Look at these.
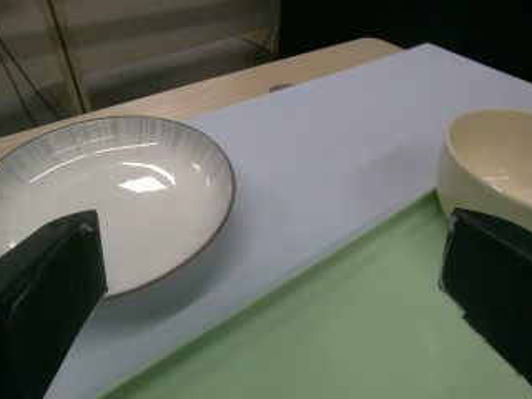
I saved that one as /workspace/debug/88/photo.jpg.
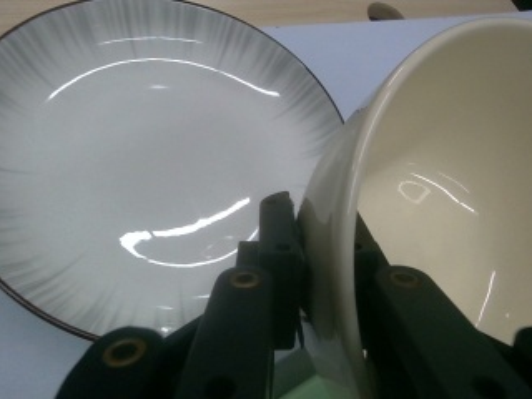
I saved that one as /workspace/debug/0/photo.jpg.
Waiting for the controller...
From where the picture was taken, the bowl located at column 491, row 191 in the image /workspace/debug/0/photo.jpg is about 13.3cm away.
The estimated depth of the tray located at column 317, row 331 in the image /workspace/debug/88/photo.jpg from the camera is 20.8cm.
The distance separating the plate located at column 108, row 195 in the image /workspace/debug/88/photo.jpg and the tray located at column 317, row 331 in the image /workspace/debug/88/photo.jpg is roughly 18.0cm.
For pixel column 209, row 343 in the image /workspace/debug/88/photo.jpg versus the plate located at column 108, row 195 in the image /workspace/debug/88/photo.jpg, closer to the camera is pixel column 209, row 343 in the image /workspace/debug/88/photo.jpg.
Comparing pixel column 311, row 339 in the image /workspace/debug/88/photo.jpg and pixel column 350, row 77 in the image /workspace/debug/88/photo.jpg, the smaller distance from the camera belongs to pixel column 311, row 339 in the image /workspace/debug/88/photo.jpg.
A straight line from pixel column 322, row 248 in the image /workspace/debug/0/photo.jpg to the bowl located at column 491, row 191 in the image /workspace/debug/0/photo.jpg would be 9.3cm long.
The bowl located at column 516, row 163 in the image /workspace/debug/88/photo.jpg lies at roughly 29.5cm from the camera.
